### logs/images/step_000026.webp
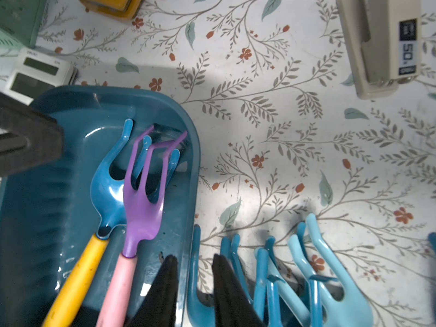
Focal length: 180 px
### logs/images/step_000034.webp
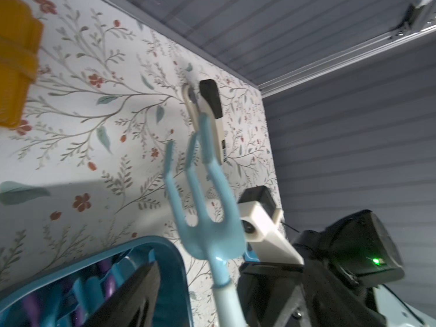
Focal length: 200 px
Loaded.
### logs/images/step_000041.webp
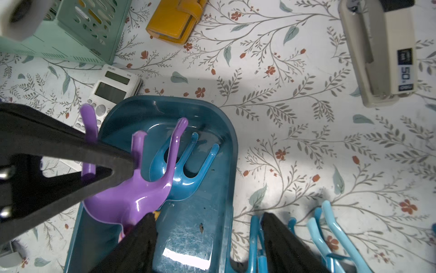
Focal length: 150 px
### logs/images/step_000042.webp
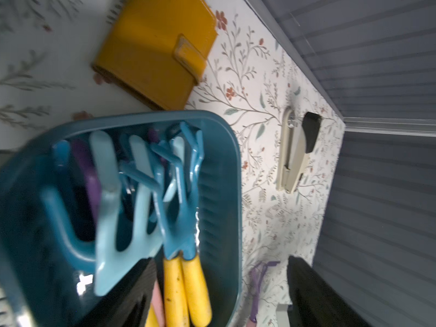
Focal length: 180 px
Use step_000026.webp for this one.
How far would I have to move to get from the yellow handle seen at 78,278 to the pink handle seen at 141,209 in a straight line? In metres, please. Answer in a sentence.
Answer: That's roughly 0.090 meters.
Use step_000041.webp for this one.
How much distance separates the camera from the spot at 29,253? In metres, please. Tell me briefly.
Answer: About 0.246 meters.
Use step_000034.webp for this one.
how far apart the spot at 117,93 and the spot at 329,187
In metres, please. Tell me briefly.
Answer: Roughly 0.663 meters.
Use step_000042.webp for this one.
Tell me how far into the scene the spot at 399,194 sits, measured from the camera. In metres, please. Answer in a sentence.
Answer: I'd estimate 0.560 meters.
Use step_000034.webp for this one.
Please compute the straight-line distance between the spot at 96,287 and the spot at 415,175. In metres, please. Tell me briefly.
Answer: Somewhere around 0.747 meters.
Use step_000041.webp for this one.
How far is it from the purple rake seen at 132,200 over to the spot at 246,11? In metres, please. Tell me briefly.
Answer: Just about 0.297 meters.
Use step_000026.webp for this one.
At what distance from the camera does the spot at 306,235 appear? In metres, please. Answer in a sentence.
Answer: I'd say 0.198 meters.
